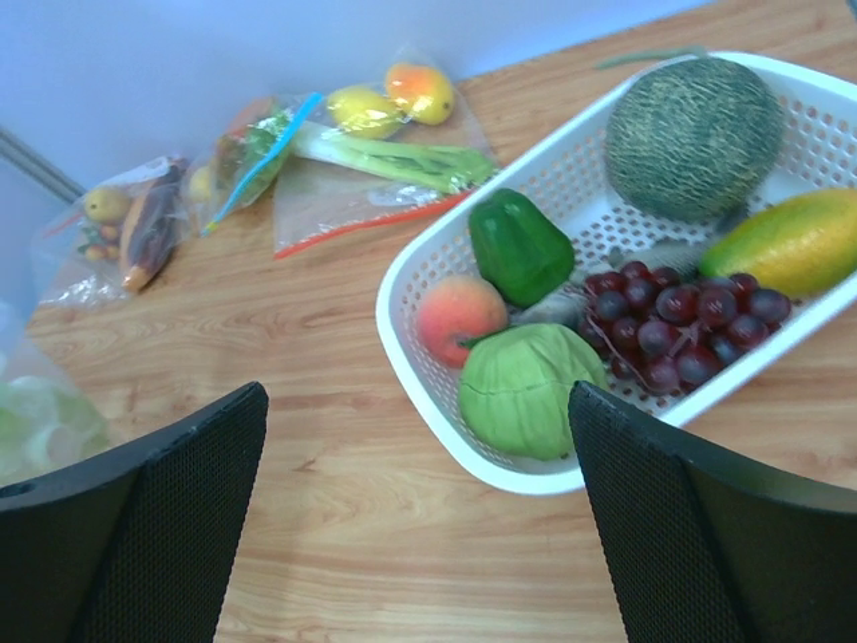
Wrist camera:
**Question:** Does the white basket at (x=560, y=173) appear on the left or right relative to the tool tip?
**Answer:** Right.

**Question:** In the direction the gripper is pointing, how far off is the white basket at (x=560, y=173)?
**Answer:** Roughly 30.1cm.

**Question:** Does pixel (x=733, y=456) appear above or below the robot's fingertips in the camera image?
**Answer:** Below.

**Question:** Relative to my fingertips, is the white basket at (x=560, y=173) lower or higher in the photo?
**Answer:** Higher.

